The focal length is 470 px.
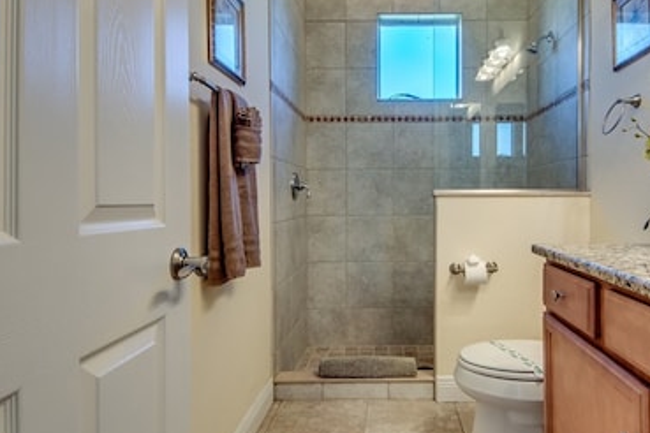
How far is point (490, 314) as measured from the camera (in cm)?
229

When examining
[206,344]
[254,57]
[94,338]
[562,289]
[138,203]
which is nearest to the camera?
[94,338]

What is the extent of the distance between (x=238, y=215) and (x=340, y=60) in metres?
1.93

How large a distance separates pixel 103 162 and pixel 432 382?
2.11 meters

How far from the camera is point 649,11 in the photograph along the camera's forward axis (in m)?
1.78

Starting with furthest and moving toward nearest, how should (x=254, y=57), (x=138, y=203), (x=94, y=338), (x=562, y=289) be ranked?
(x=254, y=57), (x=562, y=289), (x=138, y=203), (x=94, y=338)

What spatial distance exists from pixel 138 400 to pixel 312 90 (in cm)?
271

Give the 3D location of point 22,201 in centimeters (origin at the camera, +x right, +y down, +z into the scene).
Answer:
(-32, -1, 54)

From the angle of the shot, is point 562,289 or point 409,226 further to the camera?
point 409,226

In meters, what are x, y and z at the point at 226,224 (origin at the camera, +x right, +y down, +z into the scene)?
(-0.31, 0.03, 1.59)

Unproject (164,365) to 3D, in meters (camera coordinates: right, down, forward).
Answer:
(-0.28, 0.27, 0.86)

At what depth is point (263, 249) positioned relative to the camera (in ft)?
7.21

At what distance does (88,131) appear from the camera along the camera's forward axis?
0.67 metres

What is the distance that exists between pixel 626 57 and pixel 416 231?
1.57m

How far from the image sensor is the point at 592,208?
2.17 m

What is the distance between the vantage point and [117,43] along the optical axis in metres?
0.74

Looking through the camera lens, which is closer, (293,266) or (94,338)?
(94,338)

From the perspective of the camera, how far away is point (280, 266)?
2.49 m

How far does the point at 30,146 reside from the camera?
0.56 meters

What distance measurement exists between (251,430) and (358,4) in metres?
2.69

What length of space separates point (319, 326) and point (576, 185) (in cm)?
183

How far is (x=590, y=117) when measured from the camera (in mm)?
2191

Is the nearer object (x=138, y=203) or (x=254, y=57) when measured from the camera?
(x=138, y=203)
